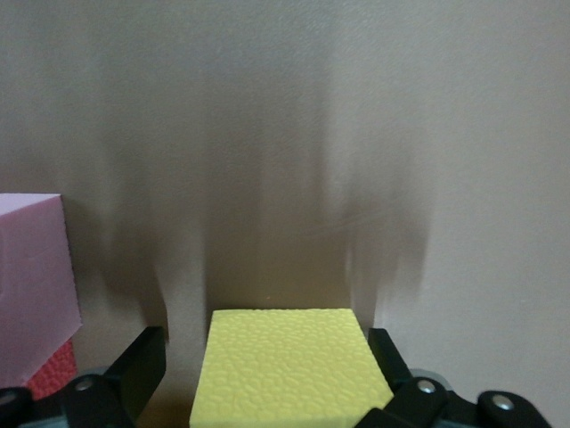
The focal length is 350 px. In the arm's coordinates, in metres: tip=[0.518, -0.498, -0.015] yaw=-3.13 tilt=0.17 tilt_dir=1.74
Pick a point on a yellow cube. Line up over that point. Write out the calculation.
Yellow cube: at (289, 366)
Where the gripper would land: (266, 348)
Offset right in the picture ≈ 0.010 m
Offset up in the picture ≈ 0.024 m (measured in the arm's xy plane; from this camera angle, the point appears below the landing spot)
Picture right, in the arm's axes = (cos(yaw), sin(yaw)) = (cos(-3.13), sin(-3.13)) = (-1.000, -0.012)
Picture up, in the arm's axes = (-sin(yaw), cos(yaw)) = (0.012, -1.000)
Move = offset right × picture right + offset up × picture up = 0.010 × (-1.000, -0.012) + 0.024 × (0.012, -1.000) = (-0.010, -0.024) m
Target = tip + move = (0.518, -0.498) + (-0.010, -0.024) = (0.508, -0.522) m
Distance to move = √((-0.010)² + (-0.024)²) = 0.026 m
Lined up before moving (within 0.02 m)? 0.026 ≥ 0.02, so no
